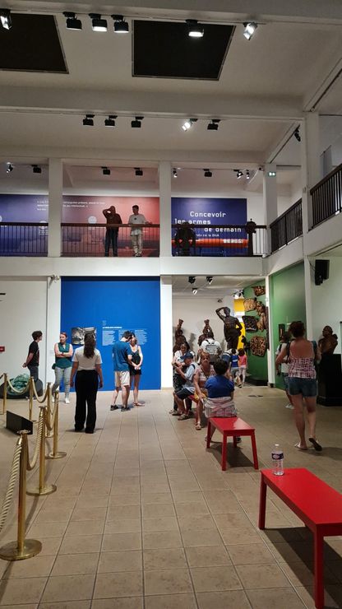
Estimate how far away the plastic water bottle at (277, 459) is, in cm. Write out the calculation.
Edge pixels: (277, 443), (277, 475)
Physical span: about 25.9 cm
Span in pixels = 475 - 443 = 32 px
Focal length: about 420 px
Distance = focal length * physical span / span in pixels = 420 * 25.9 / 32 = 339.9 cm
